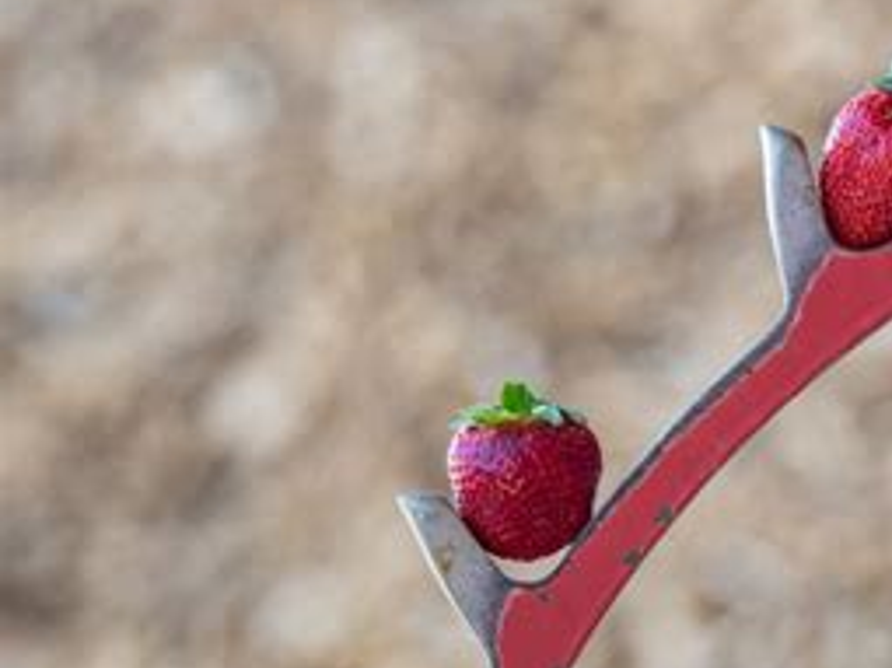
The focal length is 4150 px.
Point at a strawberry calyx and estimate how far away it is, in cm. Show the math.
Position in the image: (515, 410)
Opposite edges: (456, 414), (585, 417)
Span in pixels = sqrt((585 - 456)^2 + (417 - 414)^2) = 129 px
Actual span: about 2.9 cm
Depth = focal length * actual span / span in pixels = 4150 * 2.9 / 129 = 93.3 cm
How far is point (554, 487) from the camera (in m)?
0.877
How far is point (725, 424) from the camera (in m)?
0.853
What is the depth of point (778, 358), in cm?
85.7
